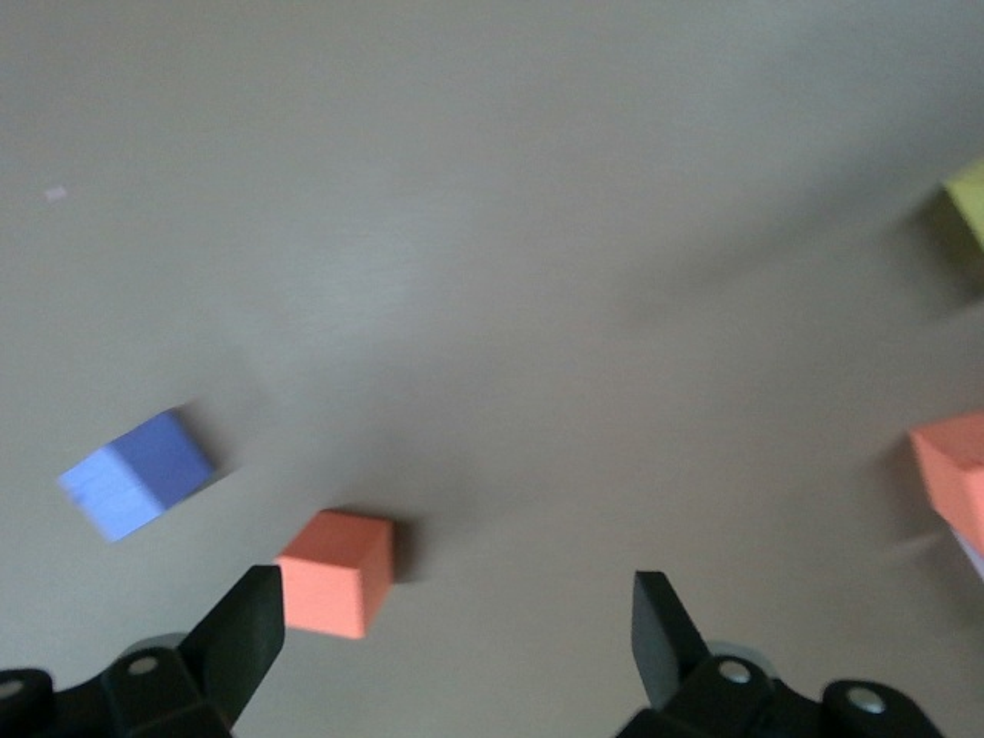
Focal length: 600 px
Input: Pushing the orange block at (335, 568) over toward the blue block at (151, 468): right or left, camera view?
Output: left
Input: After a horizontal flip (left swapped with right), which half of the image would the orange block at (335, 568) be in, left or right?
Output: right
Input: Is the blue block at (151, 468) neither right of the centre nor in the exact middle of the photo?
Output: yes
